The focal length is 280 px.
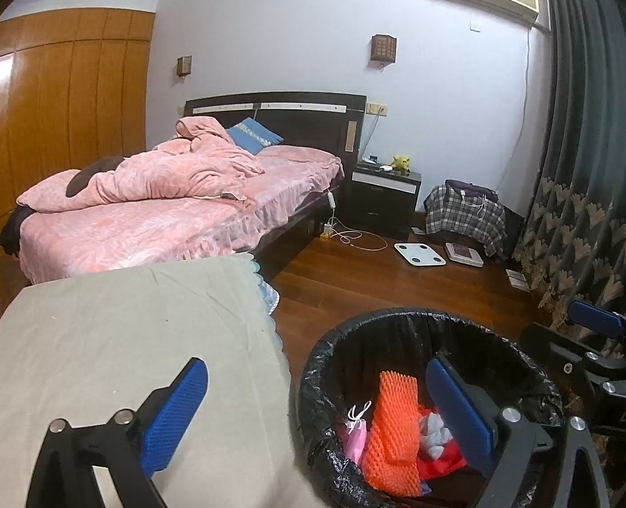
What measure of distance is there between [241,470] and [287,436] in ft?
0.191

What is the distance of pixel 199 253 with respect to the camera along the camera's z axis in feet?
2.699

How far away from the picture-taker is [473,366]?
352mm

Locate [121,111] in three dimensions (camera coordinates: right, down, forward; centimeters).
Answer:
(-230.9, -181.0, 238.6)

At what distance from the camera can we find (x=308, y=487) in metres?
0.174

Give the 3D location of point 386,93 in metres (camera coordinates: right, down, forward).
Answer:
(0.572, -1.288, 1.849)

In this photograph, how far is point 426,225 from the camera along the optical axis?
188.8 centimetres

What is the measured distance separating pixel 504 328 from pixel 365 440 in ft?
4.153

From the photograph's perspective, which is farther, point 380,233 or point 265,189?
point 380,233

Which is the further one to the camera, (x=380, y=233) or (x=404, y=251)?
(x=380, y=233)

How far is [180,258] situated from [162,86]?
308.1 centimetres

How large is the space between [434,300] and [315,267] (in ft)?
2.182

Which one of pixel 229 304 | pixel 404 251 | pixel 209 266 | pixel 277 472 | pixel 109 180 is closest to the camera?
pixel 277 472

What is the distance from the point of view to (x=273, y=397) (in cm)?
26.4

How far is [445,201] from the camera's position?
176.1cm

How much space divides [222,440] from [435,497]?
0.278 meters

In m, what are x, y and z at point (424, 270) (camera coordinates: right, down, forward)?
(0.677, 0.093, 1.564)

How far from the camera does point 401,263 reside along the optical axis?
1.624 meters

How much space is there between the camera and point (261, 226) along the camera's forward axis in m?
1.153

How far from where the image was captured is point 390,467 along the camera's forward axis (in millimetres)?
241

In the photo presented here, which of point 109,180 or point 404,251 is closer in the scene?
point 109,180

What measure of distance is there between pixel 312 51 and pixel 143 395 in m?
2.532

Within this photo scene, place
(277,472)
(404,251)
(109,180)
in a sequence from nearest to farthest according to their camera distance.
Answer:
(277,472)
(109,180)
(404,251)
